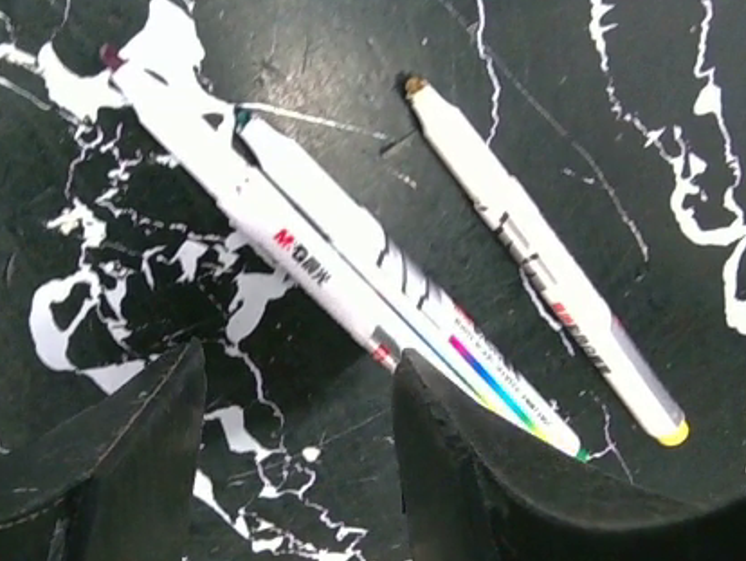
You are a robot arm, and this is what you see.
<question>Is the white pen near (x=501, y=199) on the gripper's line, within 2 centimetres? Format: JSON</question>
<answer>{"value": false}</answer>
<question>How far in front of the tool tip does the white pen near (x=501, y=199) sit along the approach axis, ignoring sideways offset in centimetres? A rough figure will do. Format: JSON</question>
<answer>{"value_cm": 2}</answer>
